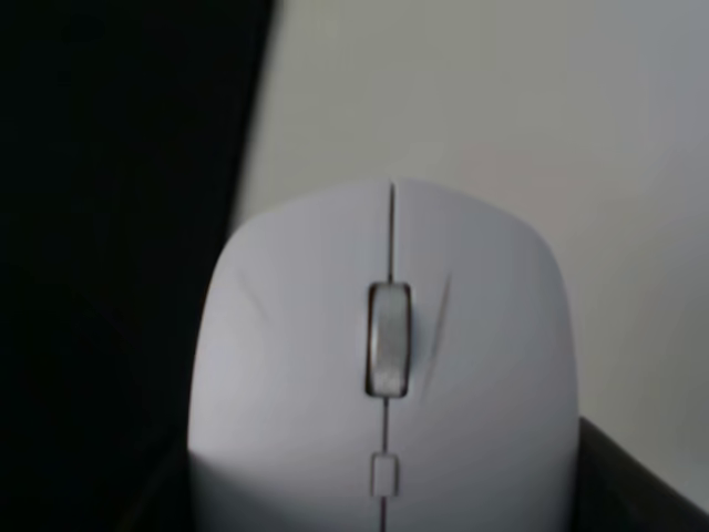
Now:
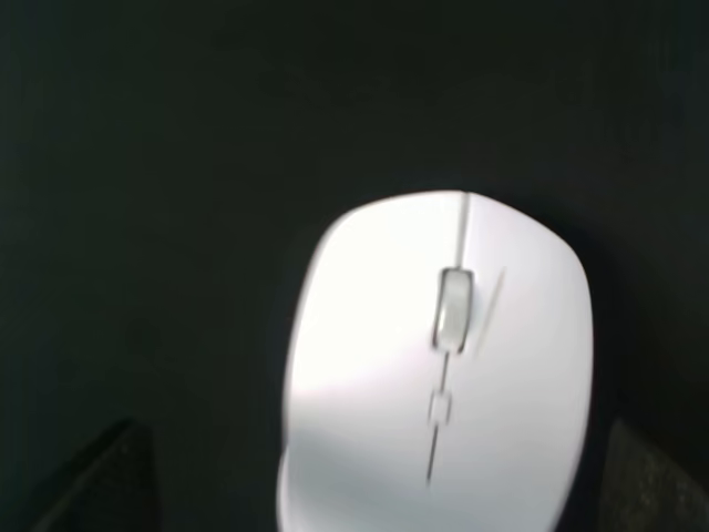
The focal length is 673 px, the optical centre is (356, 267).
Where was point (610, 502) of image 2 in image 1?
on the gripper
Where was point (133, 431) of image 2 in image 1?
on the gripper
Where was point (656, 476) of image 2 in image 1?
on the gripper
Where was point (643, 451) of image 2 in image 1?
on the gripper
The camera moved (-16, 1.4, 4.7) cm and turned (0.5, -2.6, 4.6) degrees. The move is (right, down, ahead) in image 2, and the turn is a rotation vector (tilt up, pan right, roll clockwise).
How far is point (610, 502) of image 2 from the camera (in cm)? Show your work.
Match in image 1: it moves with the camera, so can't triangulate
Depth: about 11.4 cm
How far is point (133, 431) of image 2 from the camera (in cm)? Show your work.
Match in image 1: it moves with the camera, so can't triangulate
Depth: about 11.1 cm
